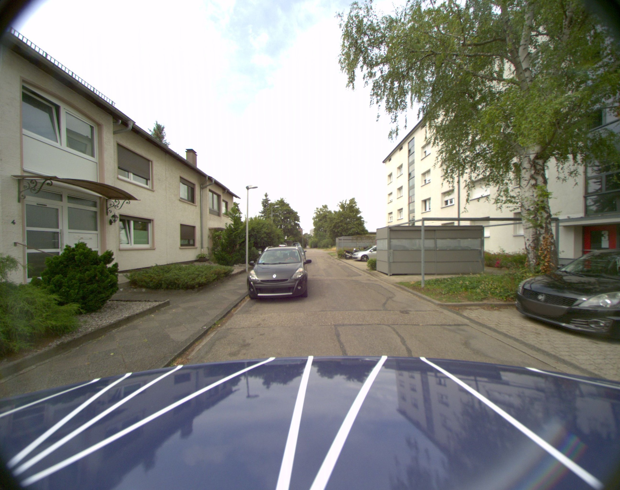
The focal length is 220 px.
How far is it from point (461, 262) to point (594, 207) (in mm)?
6454

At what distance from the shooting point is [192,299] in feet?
20.8

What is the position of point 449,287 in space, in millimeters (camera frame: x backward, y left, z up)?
(-6890, -4363, -1267)

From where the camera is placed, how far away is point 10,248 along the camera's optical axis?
192 inches

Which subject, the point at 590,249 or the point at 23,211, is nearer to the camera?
the point at 23,211

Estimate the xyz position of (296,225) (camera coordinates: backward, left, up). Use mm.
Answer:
(-47353, 3109, 4781)

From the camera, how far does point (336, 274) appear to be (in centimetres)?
1188

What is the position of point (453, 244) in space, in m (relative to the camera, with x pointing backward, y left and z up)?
(-10.02, -6.54, 0.12)

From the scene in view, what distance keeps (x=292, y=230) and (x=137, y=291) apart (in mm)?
40080

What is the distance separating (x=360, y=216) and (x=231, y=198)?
16610mm

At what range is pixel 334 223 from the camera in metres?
28.3

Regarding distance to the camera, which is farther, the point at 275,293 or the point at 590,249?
the point at 590,249

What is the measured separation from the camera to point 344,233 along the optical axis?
2873cm

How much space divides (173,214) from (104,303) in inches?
358

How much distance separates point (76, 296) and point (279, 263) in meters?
5.14

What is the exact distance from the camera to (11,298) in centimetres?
300

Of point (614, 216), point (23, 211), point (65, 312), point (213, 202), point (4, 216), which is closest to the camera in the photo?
point (65, 312)

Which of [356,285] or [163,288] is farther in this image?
[356,285]

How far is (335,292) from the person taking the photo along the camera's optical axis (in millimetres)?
7458

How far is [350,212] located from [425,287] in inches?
954

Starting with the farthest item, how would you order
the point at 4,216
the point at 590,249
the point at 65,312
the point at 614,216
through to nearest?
the point at 590,249 → the point at 614,216 → the point at 4,216 → the point at 65,312

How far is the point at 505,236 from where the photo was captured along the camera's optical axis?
1315 centimetres

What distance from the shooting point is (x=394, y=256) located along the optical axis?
9.99 metres
